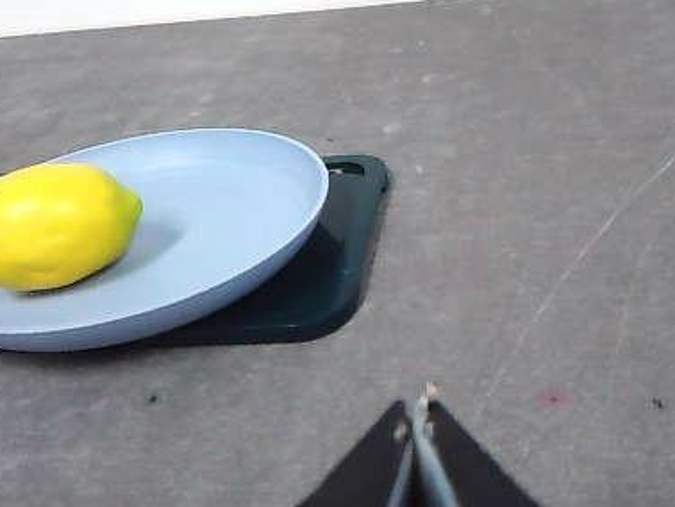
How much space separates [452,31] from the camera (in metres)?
0.669

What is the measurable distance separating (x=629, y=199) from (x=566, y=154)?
63mm

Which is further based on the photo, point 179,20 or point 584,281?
point 179,20

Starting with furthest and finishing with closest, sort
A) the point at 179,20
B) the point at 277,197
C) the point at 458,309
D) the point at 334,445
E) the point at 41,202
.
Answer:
the point at 179,20 → the point at 277,197 → the point at 41,202 → the point at 458,309 → the point at 334,445

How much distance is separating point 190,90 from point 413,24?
0.660 ft

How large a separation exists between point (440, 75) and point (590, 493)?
1.296ft

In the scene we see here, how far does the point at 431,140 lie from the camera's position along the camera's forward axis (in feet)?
1.637

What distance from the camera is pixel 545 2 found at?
0.699 meters

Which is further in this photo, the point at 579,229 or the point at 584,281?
the point at 579,229

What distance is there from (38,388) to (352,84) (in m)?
0.334

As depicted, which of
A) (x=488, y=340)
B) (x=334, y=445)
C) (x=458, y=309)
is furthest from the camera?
(x=458, y=309)

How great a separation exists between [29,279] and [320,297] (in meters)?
0.130

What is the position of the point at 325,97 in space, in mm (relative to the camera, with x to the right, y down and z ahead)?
(-8, -113, 586)

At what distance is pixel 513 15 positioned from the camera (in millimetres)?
683

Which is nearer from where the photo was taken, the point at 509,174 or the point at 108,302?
the point at 108,302

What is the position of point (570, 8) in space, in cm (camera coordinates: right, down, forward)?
(19.8, -20.9, 67.5)

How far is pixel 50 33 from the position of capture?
0.843 metres

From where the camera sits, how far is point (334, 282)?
37.1 cm

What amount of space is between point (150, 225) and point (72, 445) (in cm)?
14.5

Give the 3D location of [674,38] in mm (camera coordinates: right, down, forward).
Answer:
(248, -159, 577)

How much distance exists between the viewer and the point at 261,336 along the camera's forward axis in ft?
1.154

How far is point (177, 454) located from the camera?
12.05 inches

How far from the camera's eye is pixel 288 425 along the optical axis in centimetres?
30.8
